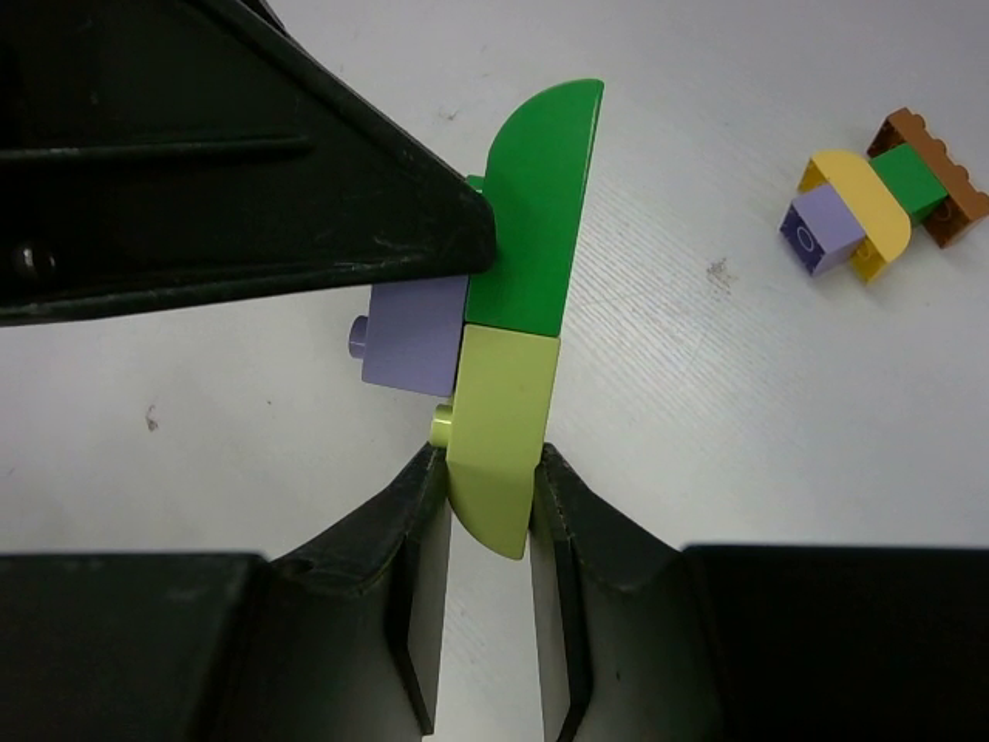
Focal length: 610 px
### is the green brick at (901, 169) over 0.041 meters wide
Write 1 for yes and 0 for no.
0

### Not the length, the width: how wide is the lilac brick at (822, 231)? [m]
approx. 0.032 meters

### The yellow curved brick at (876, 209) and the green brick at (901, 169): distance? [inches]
approx. 0.9 inches

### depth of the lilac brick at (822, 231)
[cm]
approx. 27.9 centimeters

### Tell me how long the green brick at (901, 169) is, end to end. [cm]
approx. 3.4 centimeters

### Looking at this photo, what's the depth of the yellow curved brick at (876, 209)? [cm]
approx. 27.4 centimeters

